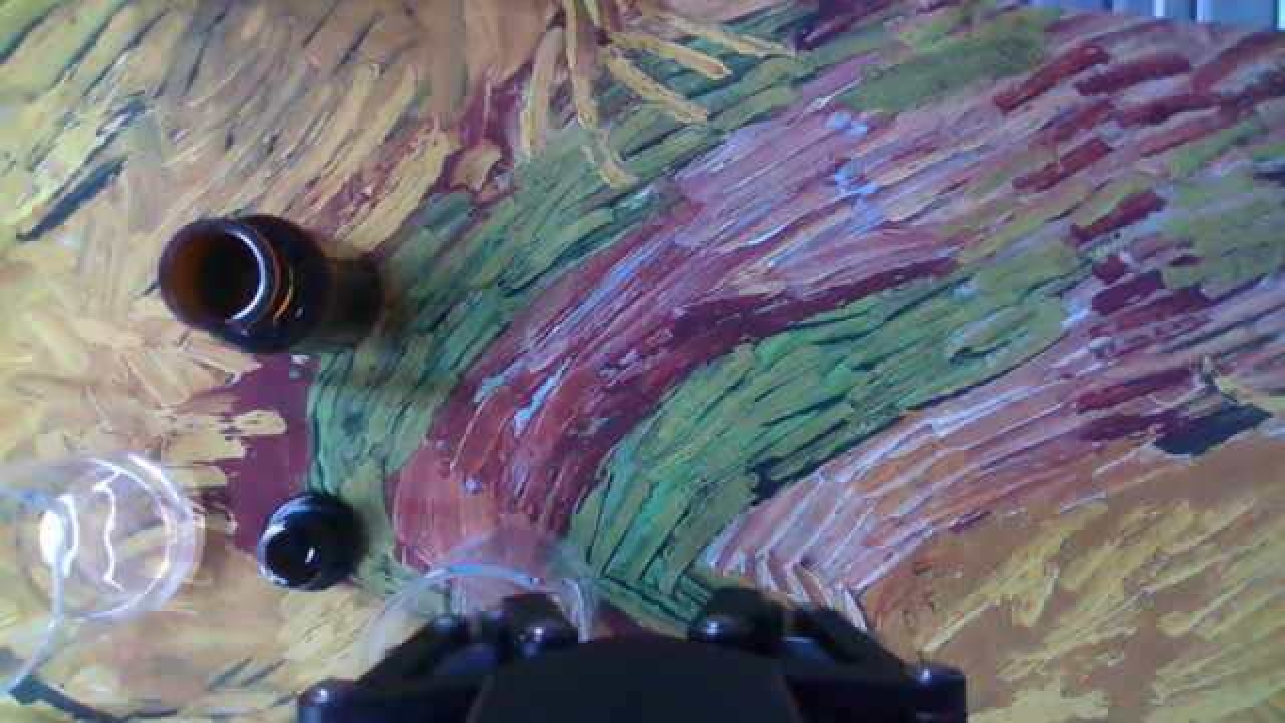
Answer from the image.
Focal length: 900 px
[request] Hooking the small black cap at [312, 543] and towing it rightward across the picture would take it which way, toward the centre or away from the centre?
[reply] toward the centre
[request] Should a centred tool travel away from or towards the right side of the frame to grab the small black cap at [312, 543]?
[reply] away from
